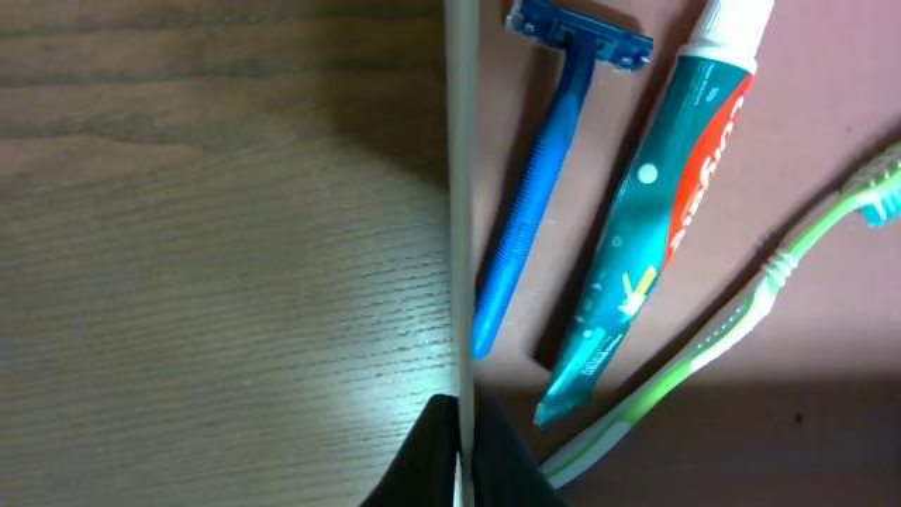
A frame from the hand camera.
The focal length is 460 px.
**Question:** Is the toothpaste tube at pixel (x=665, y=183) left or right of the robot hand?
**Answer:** right

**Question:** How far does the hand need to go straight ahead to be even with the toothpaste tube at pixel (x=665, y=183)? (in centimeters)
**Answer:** 6.3 cm

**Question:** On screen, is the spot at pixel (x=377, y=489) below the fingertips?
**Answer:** yes

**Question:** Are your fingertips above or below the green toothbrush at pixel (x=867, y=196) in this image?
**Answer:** below

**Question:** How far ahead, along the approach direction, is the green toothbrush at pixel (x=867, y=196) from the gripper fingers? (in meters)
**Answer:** 0.076 m

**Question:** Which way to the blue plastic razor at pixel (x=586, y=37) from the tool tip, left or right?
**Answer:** right

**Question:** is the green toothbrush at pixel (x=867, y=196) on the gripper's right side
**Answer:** yes

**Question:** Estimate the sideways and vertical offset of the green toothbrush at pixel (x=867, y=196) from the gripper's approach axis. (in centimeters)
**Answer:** 14.0 cm right; 2.2 cm up

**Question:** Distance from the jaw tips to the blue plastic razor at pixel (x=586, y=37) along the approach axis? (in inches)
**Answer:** 3.1 in

